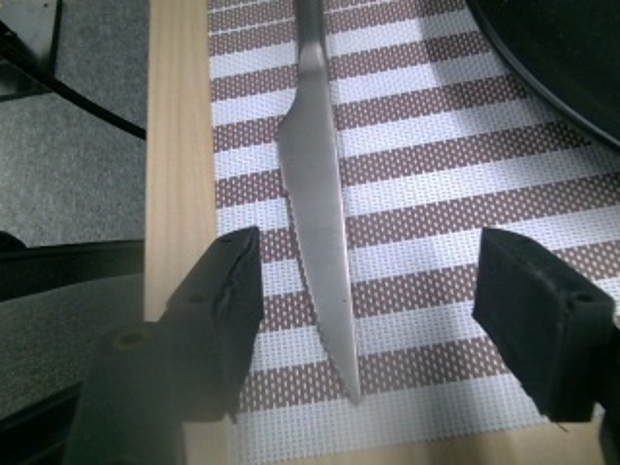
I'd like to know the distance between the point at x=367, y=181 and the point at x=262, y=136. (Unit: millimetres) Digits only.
44
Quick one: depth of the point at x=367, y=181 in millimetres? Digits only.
147
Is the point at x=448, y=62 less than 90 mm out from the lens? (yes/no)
No.
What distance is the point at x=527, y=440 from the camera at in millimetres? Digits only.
114
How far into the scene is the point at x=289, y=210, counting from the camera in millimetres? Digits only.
148
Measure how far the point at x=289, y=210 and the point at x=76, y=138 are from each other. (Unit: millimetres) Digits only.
1046
